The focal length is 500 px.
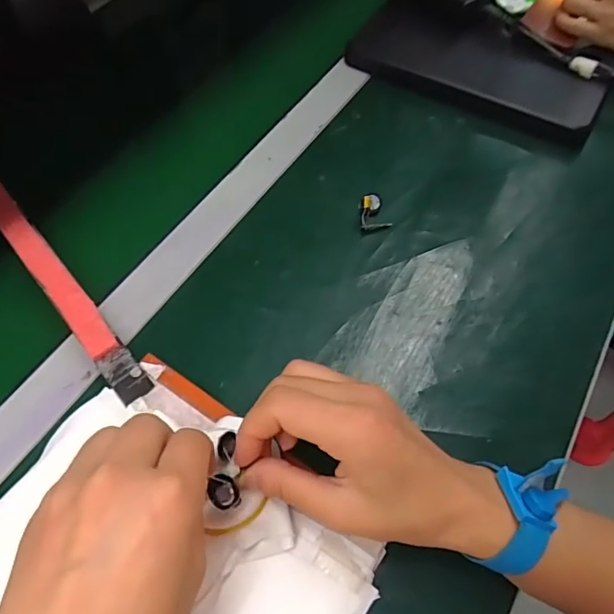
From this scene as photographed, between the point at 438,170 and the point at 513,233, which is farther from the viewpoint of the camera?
the point at 438,170

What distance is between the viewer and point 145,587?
0.607 ft

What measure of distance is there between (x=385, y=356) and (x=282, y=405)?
0.14 meters

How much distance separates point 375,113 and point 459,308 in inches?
8.95

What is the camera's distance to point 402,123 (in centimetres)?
48.8

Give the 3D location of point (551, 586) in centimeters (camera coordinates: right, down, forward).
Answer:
(13.5, 15.5, 28.0)

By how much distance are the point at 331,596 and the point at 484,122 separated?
43.5 centimetres

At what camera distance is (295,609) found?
27.7 cm

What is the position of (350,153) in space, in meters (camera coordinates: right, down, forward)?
(0.040, -0.143, 0.473)

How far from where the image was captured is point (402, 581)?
289 millimetres

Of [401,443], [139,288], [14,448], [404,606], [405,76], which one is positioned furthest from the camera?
[405,76]

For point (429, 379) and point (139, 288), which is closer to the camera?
point (429, 379)

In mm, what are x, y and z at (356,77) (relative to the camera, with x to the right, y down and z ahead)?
(52, -239, 526)

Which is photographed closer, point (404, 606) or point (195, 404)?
point (404, 606)

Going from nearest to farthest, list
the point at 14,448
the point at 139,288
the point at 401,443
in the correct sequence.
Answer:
the point at 401,443 → the point at 14,448 → the point at 139,288

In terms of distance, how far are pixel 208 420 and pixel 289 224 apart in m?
0.18

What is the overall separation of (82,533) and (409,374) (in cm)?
23.2

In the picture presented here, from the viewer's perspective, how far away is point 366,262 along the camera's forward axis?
0.41 metres

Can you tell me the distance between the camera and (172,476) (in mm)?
204

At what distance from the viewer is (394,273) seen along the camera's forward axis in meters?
0.40

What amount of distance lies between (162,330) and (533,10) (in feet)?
1.68

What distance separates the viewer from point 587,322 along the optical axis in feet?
1.24

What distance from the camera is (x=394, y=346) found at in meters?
0.37
